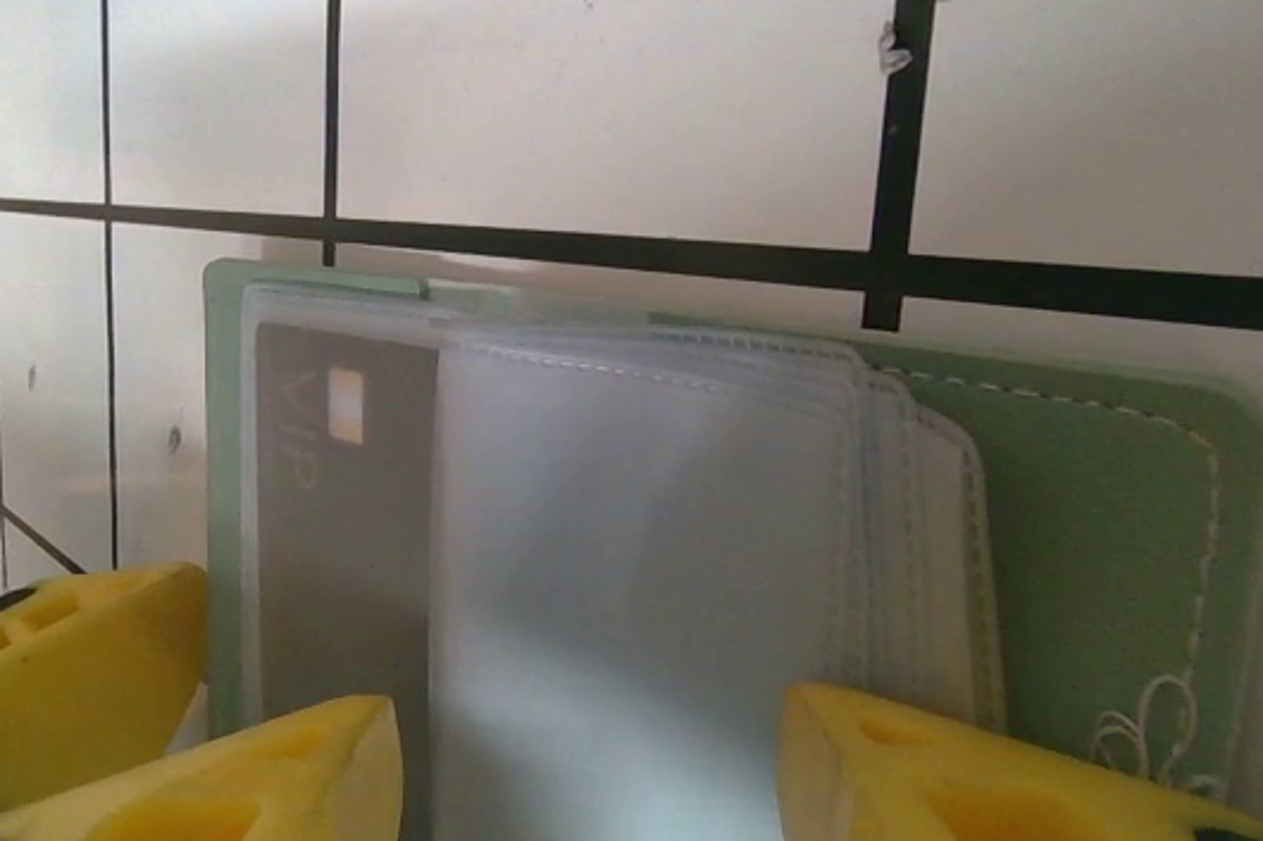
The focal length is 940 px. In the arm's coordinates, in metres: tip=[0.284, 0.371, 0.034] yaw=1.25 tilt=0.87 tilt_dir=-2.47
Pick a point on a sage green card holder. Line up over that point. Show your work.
Sage green card holder: at (1125, 472)
Where the gripper would land: (685, 699)
Offset right in the picture ≈ 0.042 m
Offset up in the picture ≈ 0.028 m
Picture right, in the arm's axes = (cos(yaw), sin(yaw)) = (cos(1.25), sin(1.25)) = (0.315, 0.949)
Picture up, in the arm's axes = (-sin(yaw), cos(yaw)) = (-0.949, 0.315)
Move = offset right * picture right + offset up * picture up = 0.042 * (0.315, 0.949) + 0.028 * (-0.949, 0.315) = (-0.013, 0.049) m
Goal = tip + move = (0.284, 0.371) + (-0.013, 0.049) = (0.271, 0.420) m
Length of the move = sqrt((-0.013)^2 + 0.049^2) = 0.051 m
Lined up before moving (within 0.02 m)? 0.051 >= 0.02, so no
